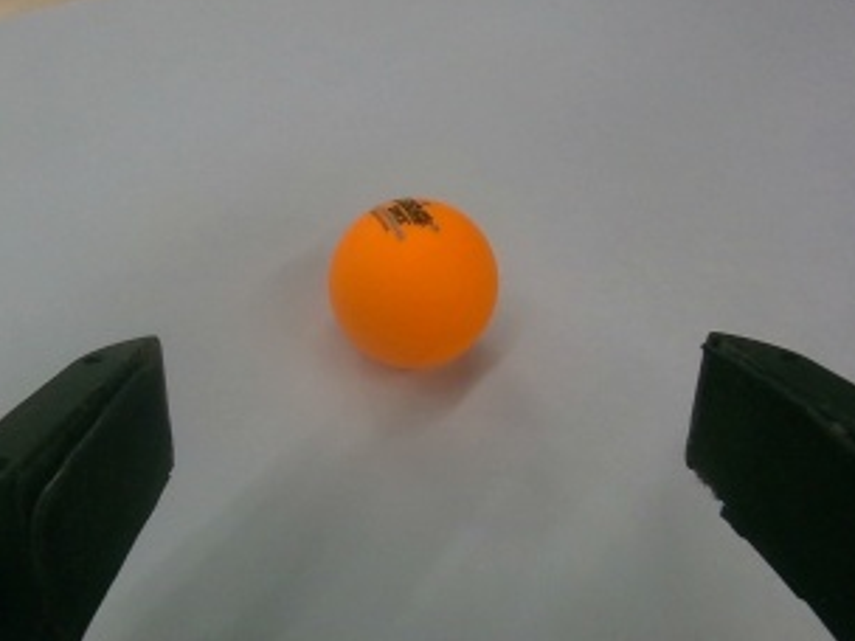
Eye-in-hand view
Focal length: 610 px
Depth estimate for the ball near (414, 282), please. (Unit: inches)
5.1
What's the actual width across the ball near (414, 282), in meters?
0.038
